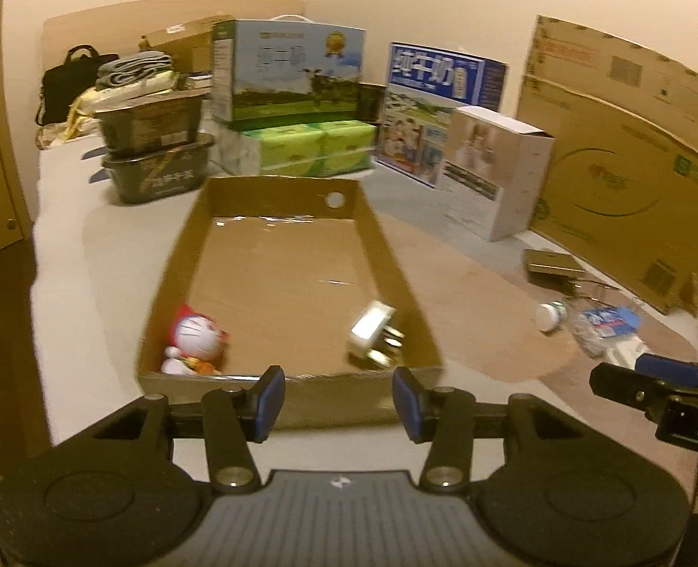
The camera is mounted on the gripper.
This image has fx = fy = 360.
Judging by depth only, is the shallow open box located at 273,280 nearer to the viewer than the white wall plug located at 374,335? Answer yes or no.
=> No.
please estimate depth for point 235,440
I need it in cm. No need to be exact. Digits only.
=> 7
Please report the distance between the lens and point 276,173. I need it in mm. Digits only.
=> 577
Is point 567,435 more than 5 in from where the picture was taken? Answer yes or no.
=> No.
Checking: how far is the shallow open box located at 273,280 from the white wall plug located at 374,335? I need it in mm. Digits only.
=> 154
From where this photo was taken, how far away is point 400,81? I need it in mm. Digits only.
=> 641
